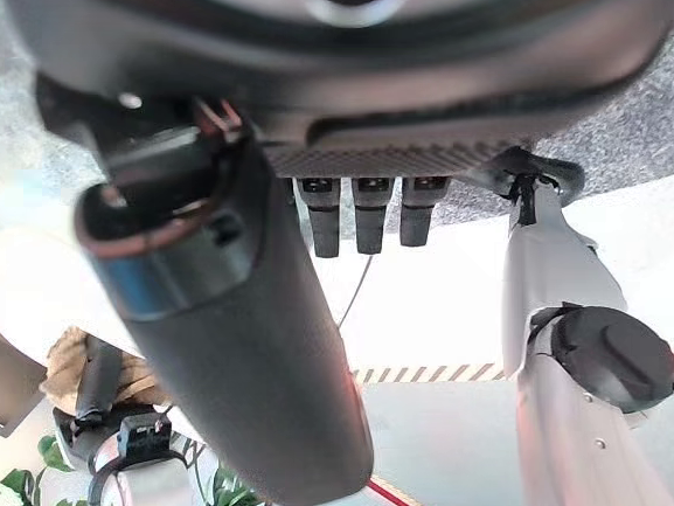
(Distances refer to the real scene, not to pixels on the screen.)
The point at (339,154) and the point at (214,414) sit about 2.3 inches from each other.
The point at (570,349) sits 10.8 inches from the camera.
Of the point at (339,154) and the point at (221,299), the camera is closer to the point at (221,299).
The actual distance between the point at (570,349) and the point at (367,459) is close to 9.9 inches.
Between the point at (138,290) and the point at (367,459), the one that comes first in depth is the point at (138,290).
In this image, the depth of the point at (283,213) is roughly 2.6 inches.
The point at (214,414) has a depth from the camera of 2.5 inches.
